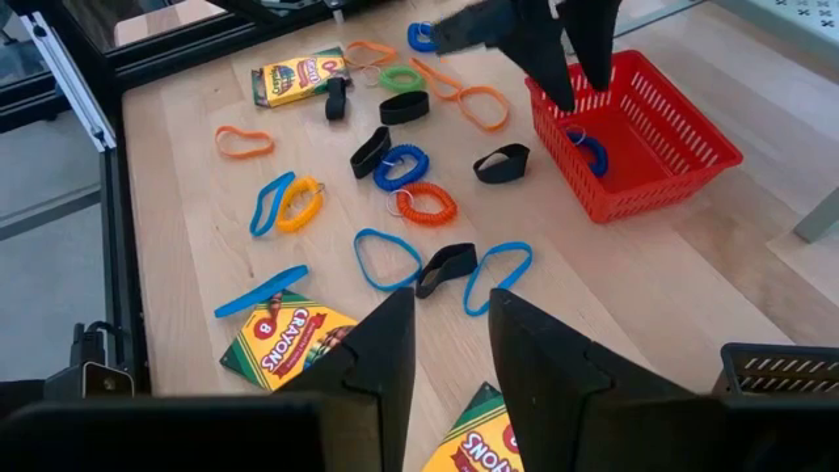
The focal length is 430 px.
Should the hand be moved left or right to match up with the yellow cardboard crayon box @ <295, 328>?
left
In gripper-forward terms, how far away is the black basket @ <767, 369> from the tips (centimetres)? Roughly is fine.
11 cm
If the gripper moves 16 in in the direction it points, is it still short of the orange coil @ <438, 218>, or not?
no
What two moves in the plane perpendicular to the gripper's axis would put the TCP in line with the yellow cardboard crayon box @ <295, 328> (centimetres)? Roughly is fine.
10 cm left, then 12 cm down
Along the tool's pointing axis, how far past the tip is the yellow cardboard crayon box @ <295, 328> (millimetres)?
180 mm
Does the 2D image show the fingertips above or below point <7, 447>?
above
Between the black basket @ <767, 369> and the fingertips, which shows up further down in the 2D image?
the black basket @ <767, 369>
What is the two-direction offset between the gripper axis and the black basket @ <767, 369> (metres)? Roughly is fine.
0.19 m right, then 0.10 m down
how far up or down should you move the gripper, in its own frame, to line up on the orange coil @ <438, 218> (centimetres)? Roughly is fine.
6 cm down
